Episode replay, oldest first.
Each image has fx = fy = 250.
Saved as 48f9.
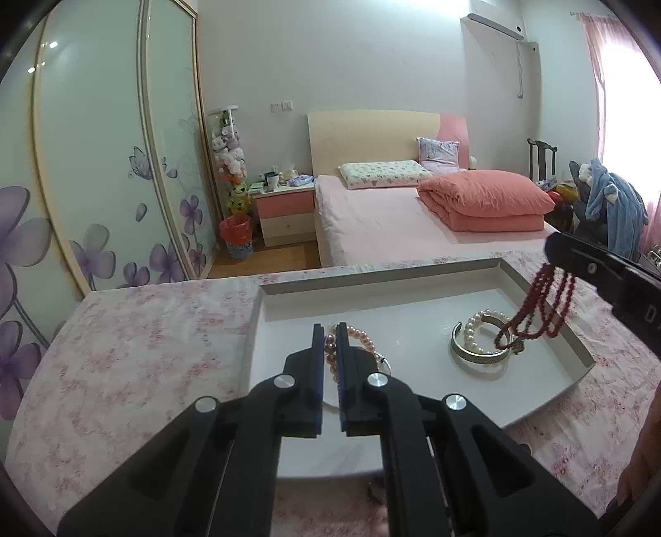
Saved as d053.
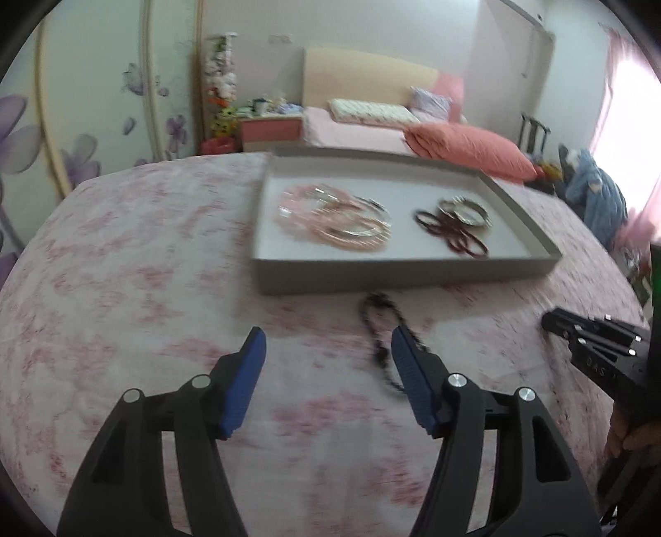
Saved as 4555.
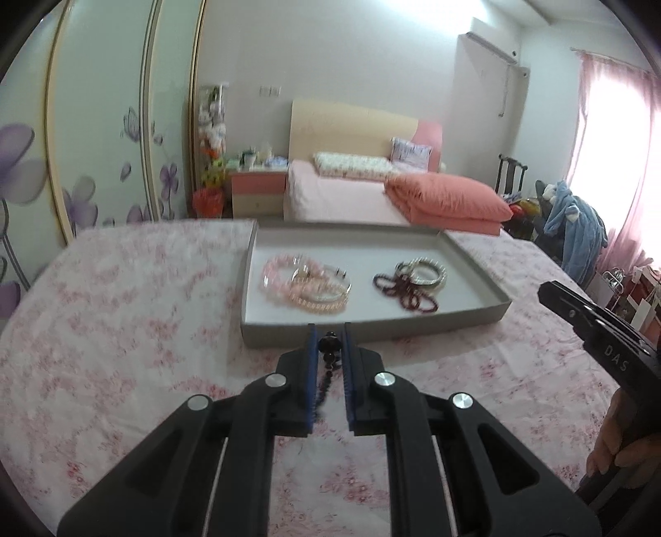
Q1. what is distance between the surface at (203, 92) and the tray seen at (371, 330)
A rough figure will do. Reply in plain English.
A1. Looks like 2.2 m.

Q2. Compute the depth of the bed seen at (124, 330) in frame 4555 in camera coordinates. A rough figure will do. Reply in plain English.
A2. Maybe 0.2 m.

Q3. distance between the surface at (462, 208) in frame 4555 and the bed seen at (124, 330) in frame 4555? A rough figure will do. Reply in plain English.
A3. I get 1.4 m.

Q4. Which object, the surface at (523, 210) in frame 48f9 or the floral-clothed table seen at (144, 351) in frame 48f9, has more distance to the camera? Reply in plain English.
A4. The surface at (523, 210) in frame 48f9 lies farther out.

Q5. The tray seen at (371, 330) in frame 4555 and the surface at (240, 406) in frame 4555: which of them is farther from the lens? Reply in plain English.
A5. My answer is the tray seen at (371, 330) in frame 4555.

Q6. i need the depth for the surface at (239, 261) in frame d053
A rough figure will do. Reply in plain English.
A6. The surface at (239, 261) in frame d053 sits about 0.2 m away.

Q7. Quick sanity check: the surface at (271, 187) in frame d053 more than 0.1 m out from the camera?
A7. Yep.

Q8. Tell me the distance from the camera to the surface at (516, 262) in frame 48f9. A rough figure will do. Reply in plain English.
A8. The camera is 0.3 m from the surface at (516, 262) in frame 48f9.

